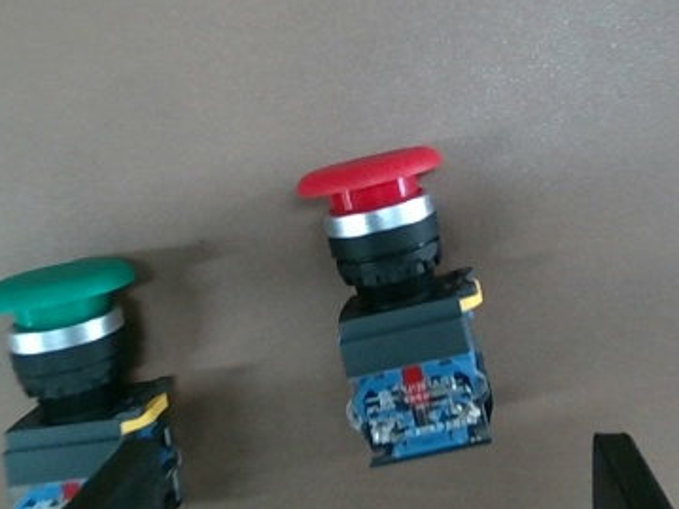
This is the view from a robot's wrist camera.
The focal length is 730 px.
Q: Is the red button seen at (394, 294) to the left or right of the green button seen at (74, 360) in the image?
A: Right
Q: In the direction the gripper is pointing, would moving 15 millimeters take the fingertips beyond the green button seen at (74, 360)?
A: No
